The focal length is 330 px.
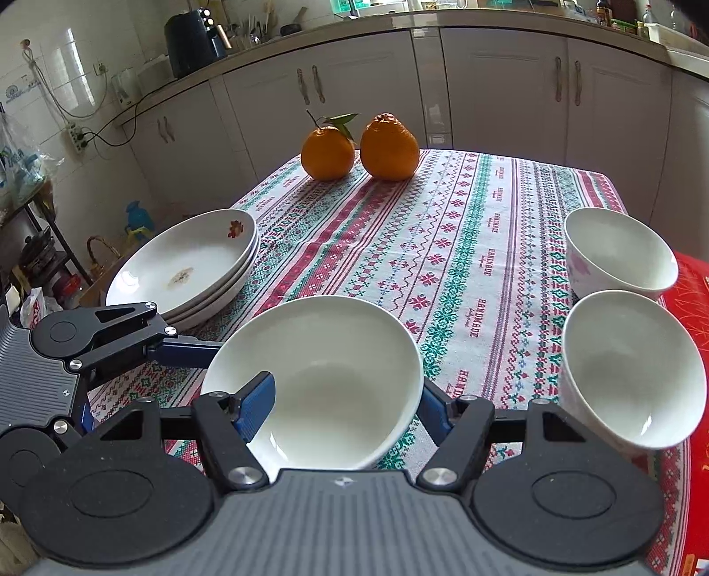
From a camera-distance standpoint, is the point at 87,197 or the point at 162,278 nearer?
the point at 162,278

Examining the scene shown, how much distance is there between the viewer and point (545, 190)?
357 millimetres

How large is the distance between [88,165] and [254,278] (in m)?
1.721

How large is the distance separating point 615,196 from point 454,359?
36.9 centimetres

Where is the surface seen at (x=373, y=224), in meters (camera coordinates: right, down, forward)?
(0.032, -0.089, 0.360)

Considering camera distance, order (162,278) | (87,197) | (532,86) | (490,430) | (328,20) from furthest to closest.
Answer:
1. (87,197)
2. (328,20)
3. (532,86)
4. (162,278)
5. (490,430)

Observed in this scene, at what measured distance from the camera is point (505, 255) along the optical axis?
283 mm

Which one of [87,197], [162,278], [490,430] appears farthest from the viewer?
[87,197]

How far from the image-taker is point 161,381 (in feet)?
0.825

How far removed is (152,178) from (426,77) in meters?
1.580

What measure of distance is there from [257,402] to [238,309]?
0.197 meters

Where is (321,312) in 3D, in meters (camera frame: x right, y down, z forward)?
(-0.012, 0.004, 0.177)

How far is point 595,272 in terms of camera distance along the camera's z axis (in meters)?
0.179

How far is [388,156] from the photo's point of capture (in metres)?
0.392

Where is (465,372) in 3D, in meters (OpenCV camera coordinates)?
(0.082, 0.046, 0.208)

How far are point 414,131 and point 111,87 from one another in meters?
1.667

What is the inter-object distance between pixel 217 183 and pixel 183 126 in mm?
344

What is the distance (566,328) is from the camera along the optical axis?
0.498 feet

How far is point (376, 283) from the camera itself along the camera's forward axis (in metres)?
0.287

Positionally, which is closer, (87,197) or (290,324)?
(290,324)

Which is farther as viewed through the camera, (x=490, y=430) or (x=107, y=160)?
(x=107, y=160)

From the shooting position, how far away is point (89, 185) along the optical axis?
1289mm

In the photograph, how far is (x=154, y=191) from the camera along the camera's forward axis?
167.1 cm
